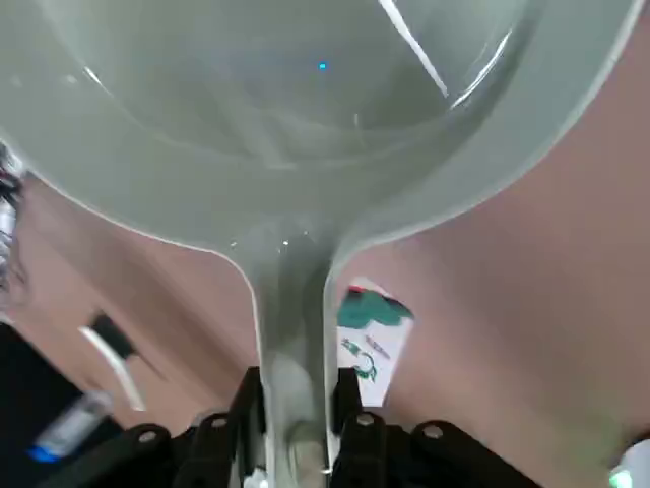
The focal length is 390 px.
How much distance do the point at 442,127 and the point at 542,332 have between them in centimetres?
42.4

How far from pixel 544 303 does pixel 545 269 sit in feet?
0.16

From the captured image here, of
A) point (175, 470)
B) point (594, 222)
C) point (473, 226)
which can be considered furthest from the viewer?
point (473, 226)

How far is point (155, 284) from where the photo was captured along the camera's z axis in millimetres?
835

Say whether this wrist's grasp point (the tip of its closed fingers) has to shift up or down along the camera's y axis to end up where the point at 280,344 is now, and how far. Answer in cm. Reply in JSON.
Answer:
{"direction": "up", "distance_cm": 1.9}

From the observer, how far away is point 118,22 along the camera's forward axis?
17.2 cm

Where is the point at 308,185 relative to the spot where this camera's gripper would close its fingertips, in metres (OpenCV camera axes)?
(0.000, -0.082, 0.021)

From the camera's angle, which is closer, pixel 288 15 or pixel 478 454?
pixel 478 454

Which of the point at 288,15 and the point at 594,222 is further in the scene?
the point at 594,222

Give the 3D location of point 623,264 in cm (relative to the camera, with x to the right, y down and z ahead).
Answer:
(30.8, 2.0, 40.4)

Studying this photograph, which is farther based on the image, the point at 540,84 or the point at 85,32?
the point at 85,32

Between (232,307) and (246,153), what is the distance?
2.011 ft

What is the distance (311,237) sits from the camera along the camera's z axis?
0.16 metres

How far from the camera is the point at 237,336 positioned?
31.71 inches

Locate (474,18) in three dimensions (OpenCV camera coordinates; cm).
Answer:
(6.1, -9.3, 15.9)

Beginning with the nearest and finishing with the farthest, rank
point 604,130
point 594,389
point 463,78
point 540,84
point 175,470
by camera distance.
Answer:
point 175,470
point 540,84
point 463,78
point 604,130
point 594,389

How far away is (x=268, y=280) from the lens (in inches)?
5.88

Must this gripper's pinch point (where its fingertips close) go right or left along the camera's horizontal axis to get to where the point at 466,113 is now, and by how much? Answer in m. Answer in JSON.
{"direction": "right", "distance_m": 0.067}

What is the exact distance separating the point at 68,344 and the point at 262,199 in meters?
1.40

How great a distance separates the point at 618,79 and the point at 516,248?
0.19 meters

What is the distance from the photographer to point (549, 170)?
387 mm

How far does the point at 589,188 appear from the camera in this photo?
0.38 m

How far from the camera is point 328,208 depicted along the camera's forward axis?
16.6cm

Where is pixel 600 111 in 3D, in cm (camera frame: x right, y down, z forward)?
(24.1, -11.8, 34.3)

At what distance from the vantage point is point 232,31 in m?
0.17

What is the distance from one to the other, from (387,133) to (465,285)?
0.37 m

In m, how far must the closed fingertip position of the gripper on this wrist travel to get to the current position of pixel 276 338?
0.03
